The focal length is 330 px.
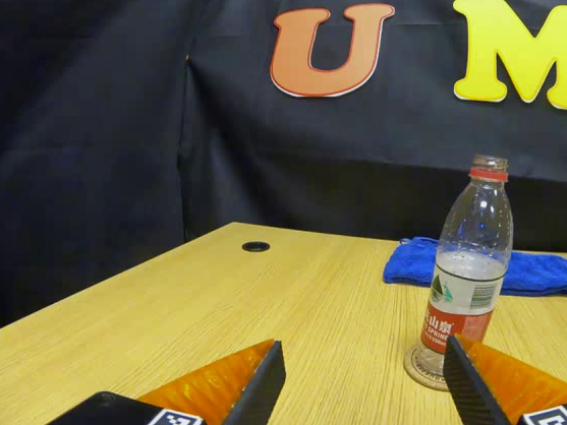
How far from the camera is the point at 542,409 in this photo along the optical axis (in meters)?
0.058

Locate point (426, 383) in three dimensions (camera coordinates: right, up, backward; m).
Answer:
(0.110, -0.167, -0.220)

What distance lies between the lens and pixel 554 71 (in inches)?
17.27

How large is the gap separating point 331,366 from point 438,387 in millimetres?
99

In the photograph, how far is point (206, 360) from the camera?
279 mm

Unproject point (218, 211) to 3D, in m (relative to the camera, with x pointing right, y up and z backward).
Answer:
(-0.169, 0.002, -0.826)

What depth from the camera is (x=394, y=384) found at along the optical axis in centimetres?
22.9

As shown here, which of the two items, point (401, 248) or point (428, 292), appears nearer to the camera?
point (428, 292)

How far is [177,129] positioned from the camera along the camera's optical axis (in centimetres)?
81.7

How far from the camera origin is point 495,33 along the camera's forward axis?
1.560 ft

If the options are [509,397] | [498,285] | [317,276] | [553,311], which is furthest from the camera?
[317,276]

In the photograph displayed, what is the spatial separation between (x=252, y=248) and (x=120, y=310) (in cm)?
29.4

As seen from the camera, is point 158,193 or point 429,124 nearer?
point 429,124

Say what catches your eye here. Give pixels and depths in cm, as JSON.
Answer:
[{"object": "round coaster", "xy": [422, 375], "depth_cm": 23.0}, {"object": "wooden table", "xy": [148, 317], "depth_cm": 35.2}]

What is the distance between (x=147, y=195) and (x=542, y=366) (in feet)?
2.812

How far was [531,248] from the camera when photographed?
52.8cm

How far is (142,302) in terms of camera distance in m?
0.387

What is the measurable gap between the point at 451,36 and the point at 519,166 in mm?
351
